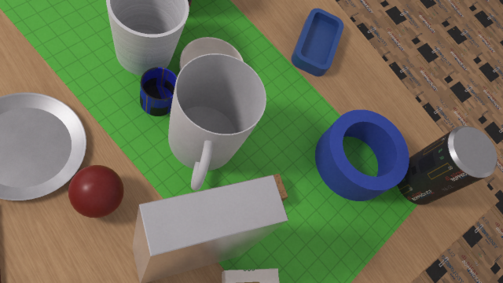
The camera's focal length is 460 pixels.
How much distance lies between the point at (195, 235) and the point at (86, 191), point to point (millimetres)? About 168 mm
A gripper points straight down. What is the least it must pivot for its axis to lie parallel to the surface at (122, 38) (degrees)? About 6 deg
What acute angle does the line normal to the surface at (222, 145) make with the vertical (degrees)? About 89 deg
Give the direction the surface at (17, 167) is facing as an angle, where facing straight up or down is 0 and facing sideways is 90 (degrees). About 0 deg
